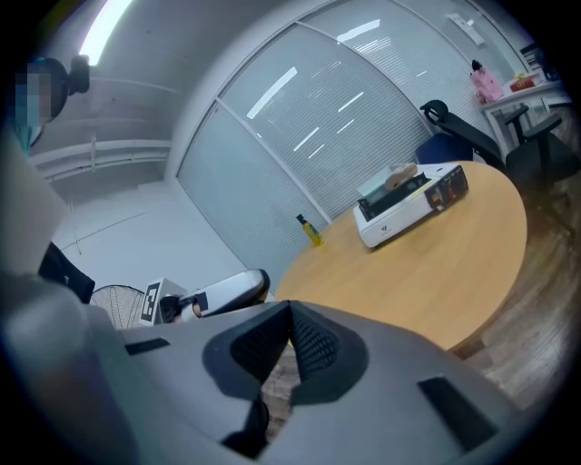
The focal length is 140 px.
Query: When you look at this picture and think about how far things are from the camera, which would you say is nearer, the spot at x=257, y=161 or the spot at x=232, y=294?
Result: spot at x=232, y=294
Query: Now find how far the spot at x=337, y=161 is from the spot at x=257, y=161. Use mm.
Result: 635
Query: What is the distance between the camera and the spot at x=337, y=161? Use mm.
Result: 902
